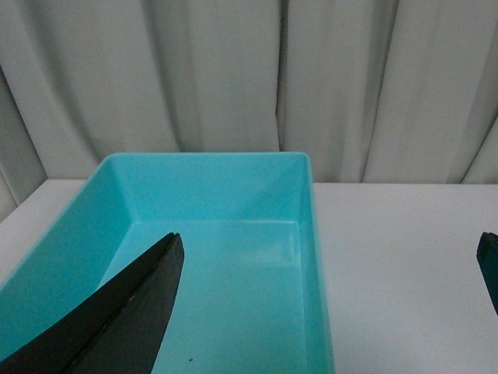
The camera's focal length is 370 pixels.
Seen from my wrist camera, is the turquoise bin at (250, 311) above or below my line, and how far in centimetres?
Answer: Go 24.9 cm down.
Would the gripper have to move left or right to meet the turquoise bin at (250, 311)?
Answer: I'm going with left.
